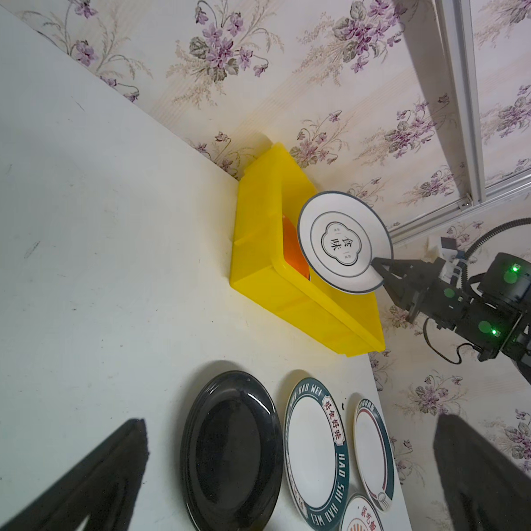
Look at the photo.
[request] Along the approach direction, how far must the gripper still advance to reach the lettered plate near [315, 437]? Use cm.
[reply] 23.5 centimeters
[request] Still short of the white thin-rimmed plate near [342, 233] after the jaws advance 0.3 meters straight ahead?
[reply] Yes
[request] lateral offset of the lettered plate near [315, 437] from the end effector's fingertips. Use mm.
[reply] Right 37 millimeters
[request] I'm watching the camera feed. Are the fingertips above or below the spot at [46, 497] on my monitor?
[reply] Above
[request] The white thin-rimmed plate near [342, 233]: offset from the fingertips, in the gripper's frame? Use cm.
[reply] Right 8.9 centimeters, then down 10.3 centimeters, then forward 42.0 centimeters
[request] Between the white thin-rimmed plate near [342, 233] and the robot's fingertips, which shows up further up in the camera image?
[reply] The white thin-rimmed plate near [342, 233]
